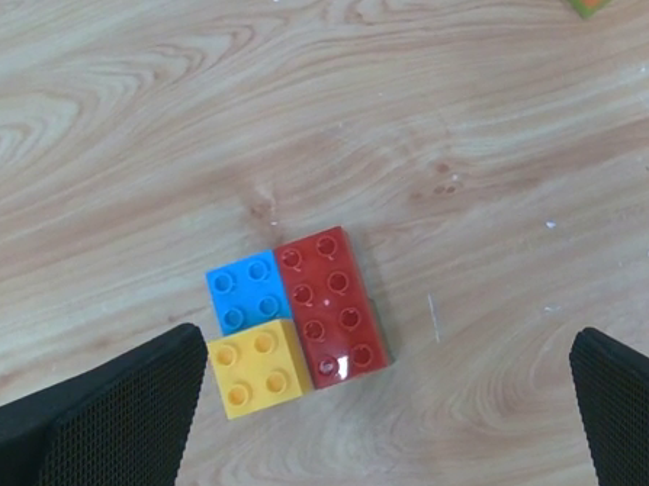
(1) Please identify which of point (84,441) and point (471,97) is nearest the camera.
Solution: point (84,441)
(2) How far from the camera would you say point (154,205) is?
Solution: 0.333 m
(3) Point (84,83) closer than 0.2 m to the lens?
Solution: nope
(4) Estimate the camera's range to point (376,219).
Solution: 0.308 m
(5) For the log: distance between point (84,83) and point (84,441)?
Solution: 0.297 m
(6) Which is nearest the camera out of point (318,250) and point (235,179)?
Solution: point (318,250)
